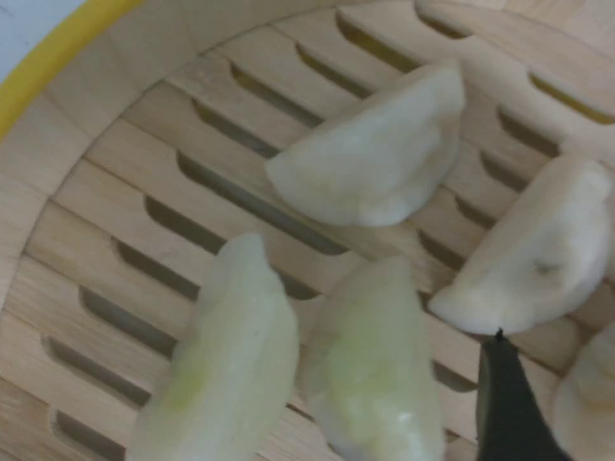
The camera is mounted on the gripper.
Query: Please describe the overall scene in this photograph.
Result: Several pale, dumpling-like pieces rest on a slatted, light wooden surface resembling a steamer basket. The surface has a curved rim with a yellow edge at the upper left. A dark object, possibly part of a gripper, extends into view at the lower right.
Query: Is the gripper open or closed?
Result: This cannot be determined.
Query: Can you tell how far the cream dumpling near (x=603, y=391) is from the camera? Answer in a sentence.
Result: The scene depth at the cream dumpling near (x=603, y=391) is 0.141 meters.
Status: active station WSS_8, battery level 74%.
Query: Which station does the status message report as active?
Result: The active station is WSS_8.
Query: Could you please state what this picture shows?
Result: The picture shows several pale dumplings on a slatted wooden surface that resembles a steamer basket.
